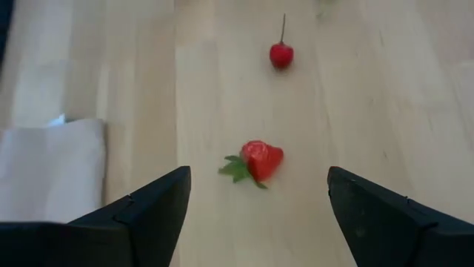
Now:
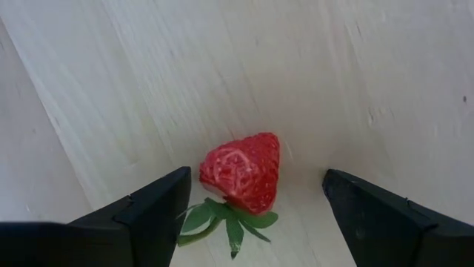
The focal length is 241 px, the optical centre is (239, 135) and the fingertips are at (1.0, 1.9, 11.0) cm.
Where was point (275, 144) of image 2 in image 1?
[283, 152]
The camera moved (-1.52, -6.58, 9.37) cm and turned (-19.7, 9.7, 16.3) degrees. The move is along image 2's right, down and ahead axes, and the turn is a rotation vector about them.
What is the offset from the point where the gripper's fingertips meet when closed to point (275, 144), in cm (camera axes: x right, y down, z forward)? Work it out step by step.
Match in image 1: (283, 152)
Lens distortion: small
With the camera's turn undone = (283, 152) rotated by (19.7, -9.7, -16.3) degrees = (234, 61)
Shift in y = 61 - 144 = -83 px
Pixels from centre = 61 - 135 = -74 px
Depth = (focal length * move down - pixels from centre * move ahead) / shift = (241 * (-6.58) - (-74) * 9.37) / (-83) = (-1585.78 - (-693.38)) / (-83) = -892.4 / (-83) = 10.8 cm
Right of the camera = (x - centre x) * depth / focal length = (275 - 239) * 10.8 / 241 = 1.6 cm
Down from the camera = (y - centre y) * depth / focal length = (144 - 135) * 10.8 / 241 = 0.4 cm
From the fingertips = (right, down, depth) - fingertips = (1.6, 0.4, 10.8) - (1.0, 1.9, 11.0) = (0.6, -1.5, -0.2) cm
Would closing now pinch that exact spot? maybe
